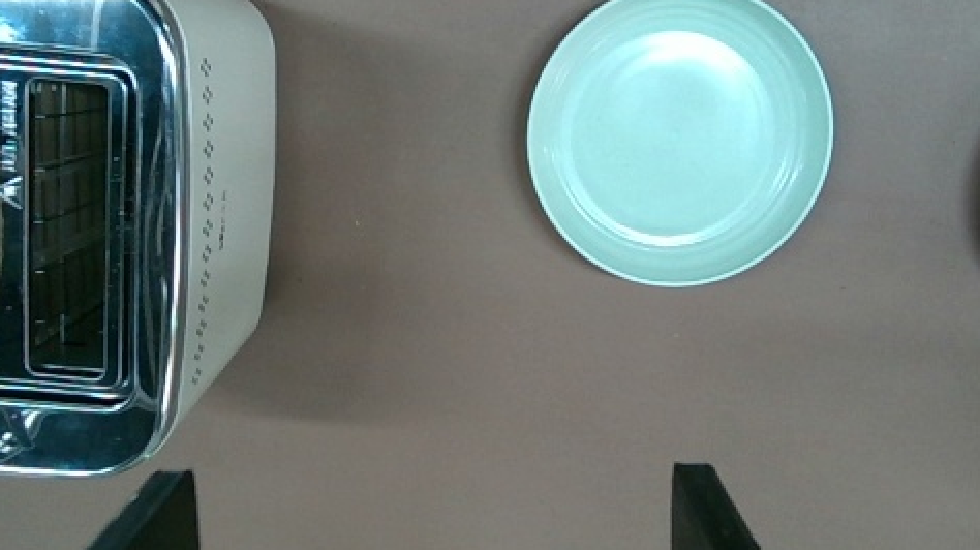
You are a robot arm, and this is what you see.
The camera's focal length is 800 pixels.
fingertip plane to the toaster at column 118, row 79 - 7.7 in.
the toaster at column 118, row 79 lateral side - Left.
